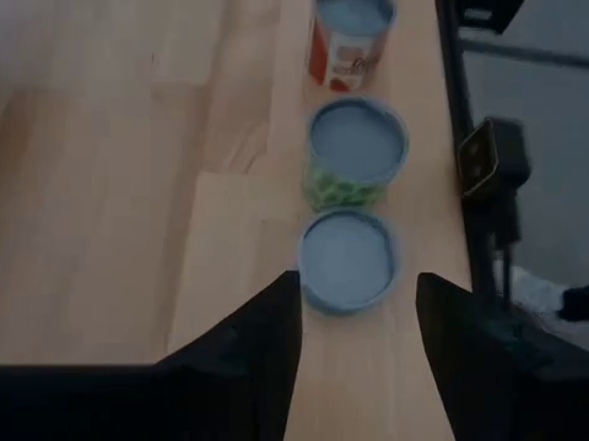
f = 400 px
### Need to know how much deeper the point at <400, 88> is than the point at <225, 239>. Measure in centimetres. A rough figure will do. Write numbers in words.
Six centimetres.

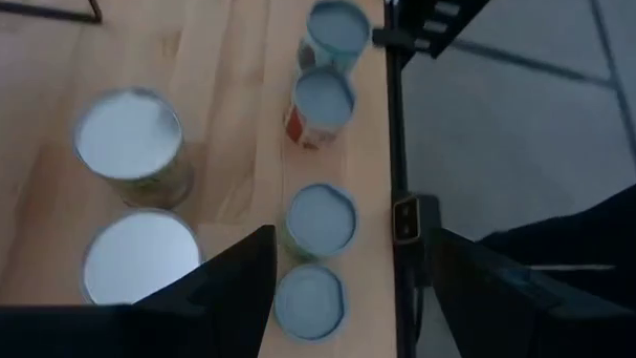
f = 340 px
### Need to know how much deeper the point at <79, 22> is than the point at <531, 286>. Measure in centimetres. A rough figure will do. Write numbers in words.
Twenty-eight centimetres.

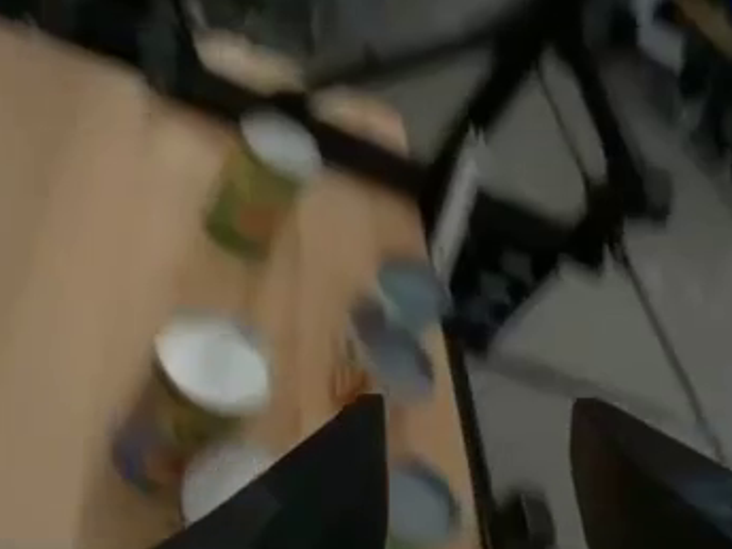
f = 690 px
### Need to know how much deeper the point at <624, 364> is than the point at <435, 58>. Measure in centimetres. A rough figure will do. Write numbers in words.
One hundred forty-four centimetres.

